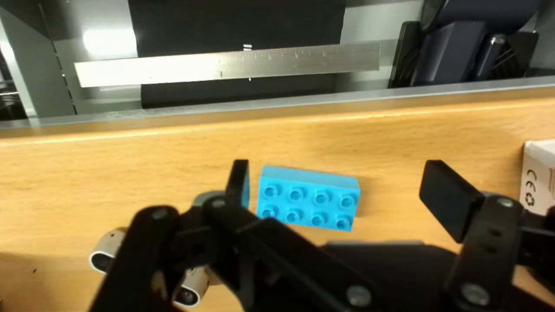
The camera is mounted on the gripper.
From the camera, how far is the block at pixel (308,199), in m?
0.207 meters from the camera.
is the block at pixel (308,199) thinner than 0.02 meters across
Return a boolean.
False
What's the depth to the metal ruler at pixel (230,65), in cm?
30.7 centimeters.
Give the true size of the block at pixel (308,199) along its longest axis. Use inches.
It's 2.6 inches long.
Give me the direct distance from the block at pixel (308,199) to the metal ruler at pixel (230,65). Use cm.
Around 16.7 centimeters.
